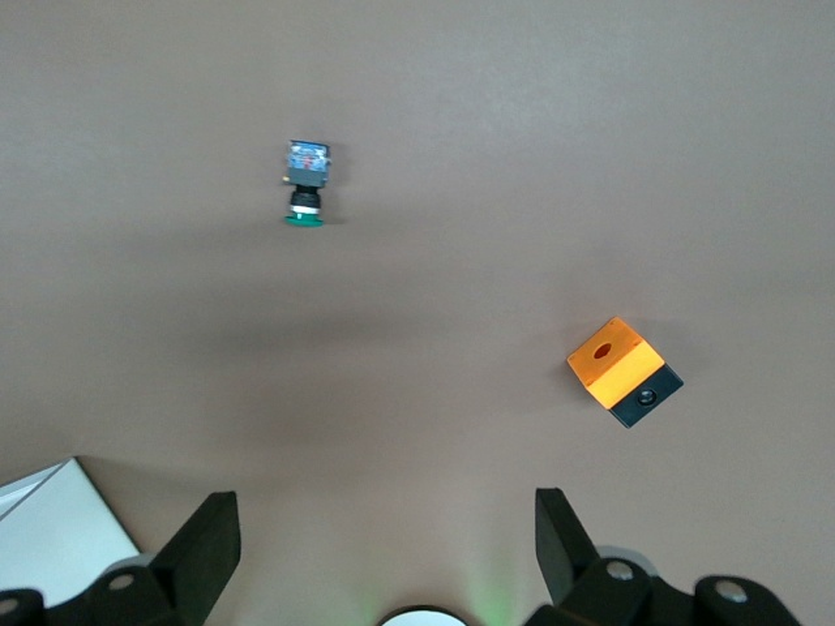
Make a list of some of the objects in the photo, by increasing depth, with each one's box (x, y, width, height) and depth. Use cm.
1. orange and black block: [568, 317, 114, 111], 47.9 cm
2. white box: [0, 458, 138, 148], 54.4 cm

